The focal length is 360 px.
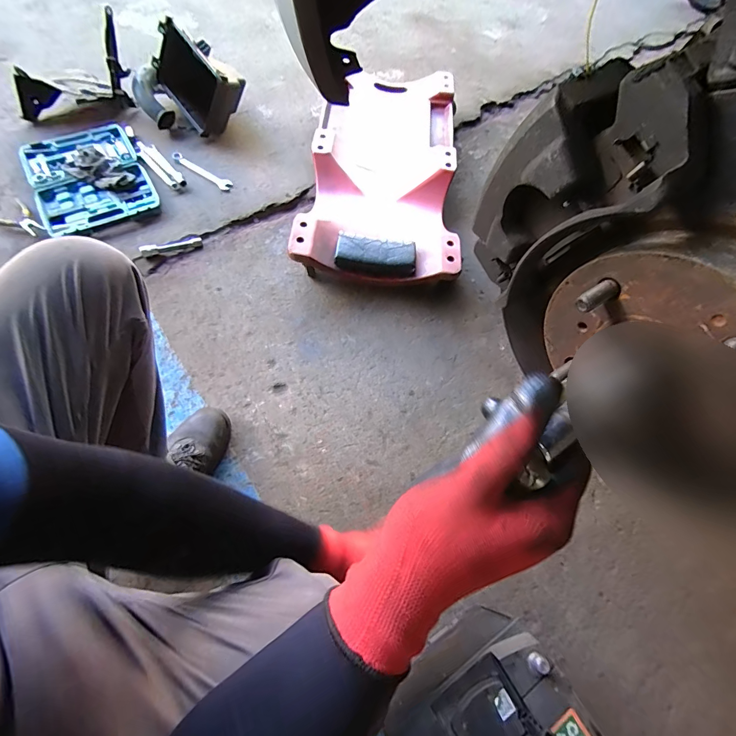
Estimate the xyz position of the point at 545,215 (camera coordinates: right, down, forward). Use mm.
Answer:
(122, -104, 249)

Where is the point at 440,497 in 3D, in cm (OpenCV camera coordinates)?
(3.5, 6.3, 17.6)

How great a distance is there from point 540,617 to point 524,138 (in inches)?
30.18

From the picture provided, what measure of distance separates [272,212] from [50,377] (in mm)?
822

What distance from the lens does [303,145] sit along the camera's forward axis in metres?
1.173

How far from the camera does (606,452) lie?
808mm

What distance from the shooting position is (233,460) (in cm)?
73.7

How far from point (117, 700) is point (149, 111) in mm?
1505

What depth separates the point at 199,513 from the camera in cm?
32.2

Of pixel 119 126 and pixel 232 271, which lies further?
pixel 119 126

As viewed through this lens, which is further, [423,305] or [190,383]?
[423,305]

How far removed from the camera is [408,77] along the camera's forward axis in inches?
54.85

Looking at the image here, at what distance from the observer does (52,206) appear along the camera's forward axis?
0.980 m

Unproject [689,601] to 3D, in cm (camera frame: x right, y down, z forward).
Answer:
(61.8, 45.0, 69.7)

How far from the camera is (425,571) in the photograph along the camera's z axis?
18.0 centimetres

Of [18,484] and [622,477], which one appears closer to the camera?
[18,484]

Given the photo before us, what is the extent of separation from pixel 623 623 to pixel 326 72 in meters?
0.951

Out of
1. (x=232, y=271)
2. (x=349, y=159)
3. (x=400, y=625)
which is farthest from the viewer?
(x=349, y=159)

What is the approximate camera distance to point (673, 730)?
0.597 meters

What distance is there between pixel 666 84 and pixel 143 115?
4.929ft

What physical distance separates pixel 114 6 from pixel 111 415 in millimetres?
1992

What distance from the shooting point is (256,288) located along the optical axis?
930mm

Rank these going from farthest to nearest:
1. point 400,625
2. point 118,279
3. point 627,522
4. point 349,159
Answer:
point 349,159
point 627,522
point 118,279
point 400,625
